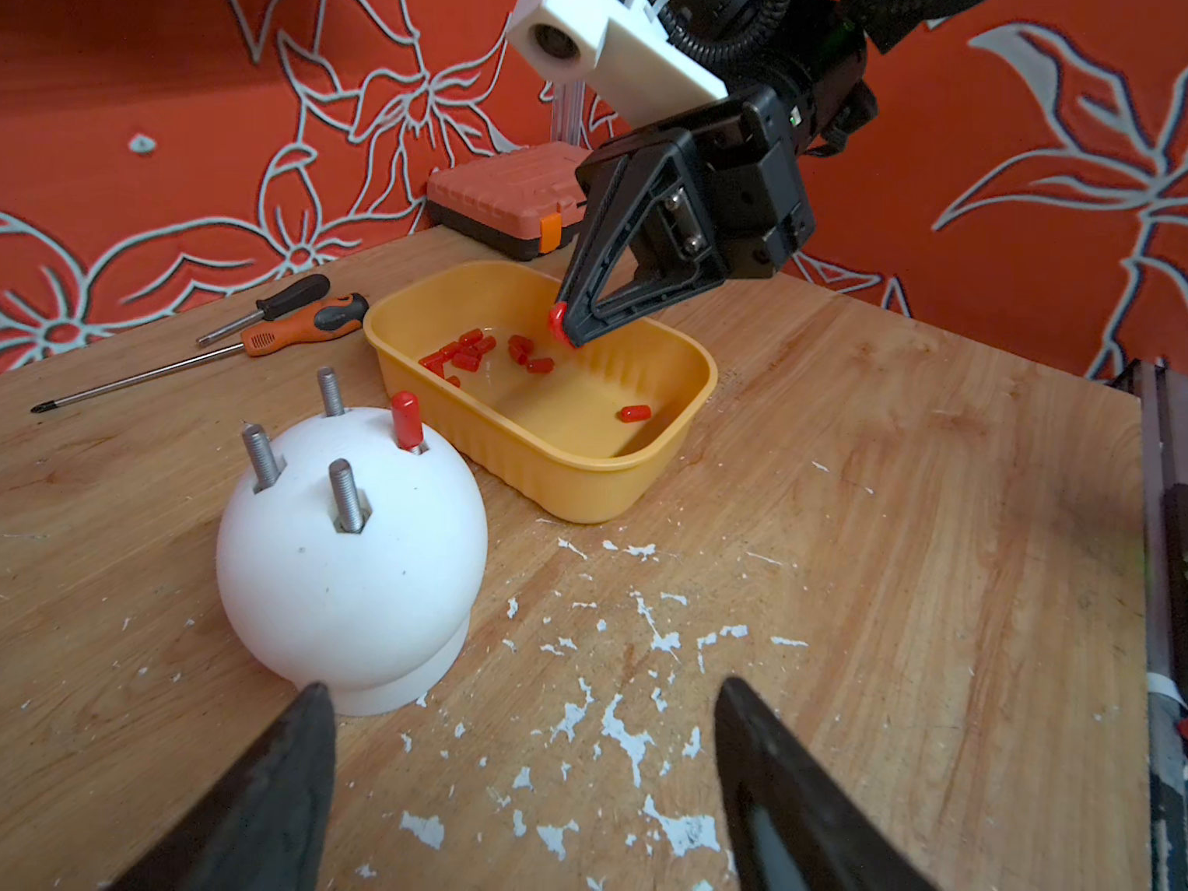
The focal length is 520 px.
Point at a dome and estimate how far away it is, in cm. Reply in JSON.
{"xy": [349, 573], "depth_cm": 19.1}
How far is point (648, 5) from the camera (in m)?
0.205
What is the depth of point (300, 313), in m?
0.462
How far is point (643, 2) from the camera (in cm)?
20.1
